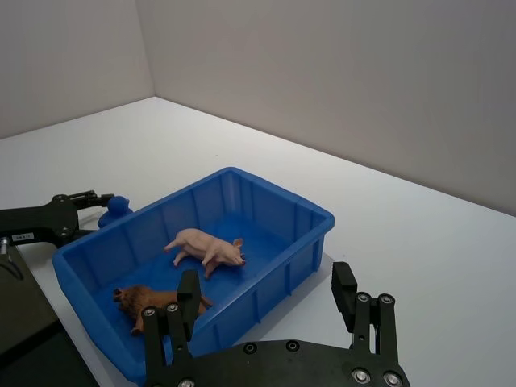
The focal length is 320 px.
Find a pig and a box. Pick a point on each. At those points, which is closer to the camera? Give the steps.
Pig: at (196, 243), depth: about 37.4 cm
Box: at (231, 205), depth: about 46.1 cm
Comparison: 37.4 < 46.1
Closer to the camera: pig
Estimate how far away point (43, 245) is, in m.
0.431
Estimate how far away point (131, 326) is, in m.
0.315
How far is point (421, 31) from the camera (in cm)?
42.4
